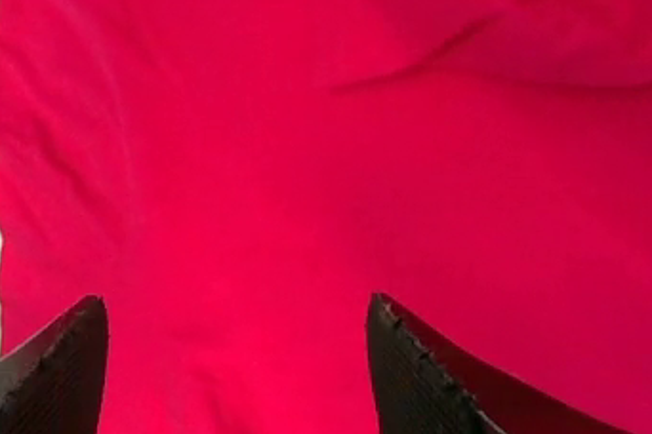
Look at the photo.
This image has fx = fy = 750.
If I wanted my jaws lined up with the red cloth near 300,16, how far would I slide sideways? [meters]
right by 0.020

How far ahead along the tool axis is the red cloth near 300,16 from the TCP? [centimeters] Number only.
13.2

